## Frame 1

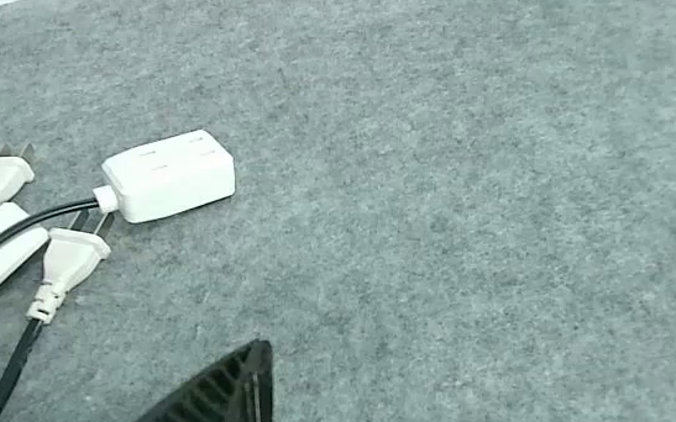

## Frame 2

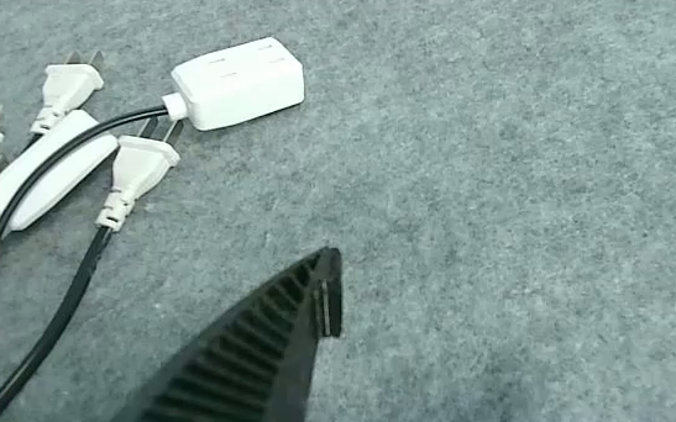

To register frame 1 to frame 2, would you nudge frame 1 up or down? Up
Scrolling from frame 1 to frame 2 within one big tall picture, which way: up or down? Down
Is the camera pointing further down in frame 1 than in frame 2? No
